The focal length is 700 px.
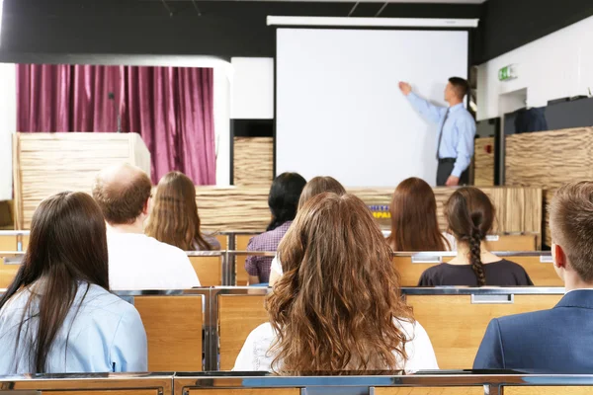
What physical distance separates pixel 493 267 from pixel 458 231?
0.20 m

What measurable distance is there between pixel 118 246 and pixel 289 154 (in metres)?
5.24

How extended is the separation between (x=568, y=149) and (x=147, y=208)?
422 cm

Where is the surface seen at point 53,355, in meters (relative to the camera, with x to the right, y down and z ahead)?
(-0.56, 0.36, 1.61)

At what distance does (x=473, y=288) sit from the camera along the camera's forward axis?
216cm

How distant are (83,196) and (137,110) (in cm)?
926

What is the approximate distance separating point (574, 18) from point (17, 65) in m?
7.87

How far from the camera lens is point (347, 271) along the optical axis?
52.1 inches

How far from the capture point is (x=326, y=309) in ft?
4.32

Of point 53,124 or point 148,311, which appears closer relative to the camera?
point 148,311

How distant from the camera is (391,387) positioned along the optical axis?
1.06m

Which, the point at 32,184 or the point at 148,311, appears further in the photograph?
the point at 32,184

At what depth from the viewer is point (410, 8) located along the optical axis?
26.0ft

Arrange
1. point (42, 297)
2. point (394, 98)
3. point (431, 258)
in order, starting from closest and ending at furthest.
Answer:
point (42, 297) < point (431, 258) < point (394, 98)

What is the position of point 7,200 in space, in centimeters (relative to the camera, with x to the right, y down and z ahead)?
(-289, 3, 699)

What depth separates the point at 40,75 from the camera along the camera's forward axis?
1041cm

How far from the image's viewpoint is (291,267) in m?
1.38

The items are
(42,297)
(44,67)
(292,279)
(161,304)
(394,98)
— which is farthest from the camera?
(44,67)

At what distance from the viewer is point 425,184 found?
3434 millimetres

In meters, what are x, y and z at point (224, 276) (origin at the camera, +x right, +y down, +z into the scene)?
(-0.34, 0.37, 3.27)

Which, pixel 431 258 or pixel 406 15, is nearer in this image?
pixel 431 258

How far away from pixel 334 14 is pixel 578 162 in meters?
3.46

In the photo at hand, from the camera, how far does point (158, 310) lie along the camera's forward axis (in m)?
2.12
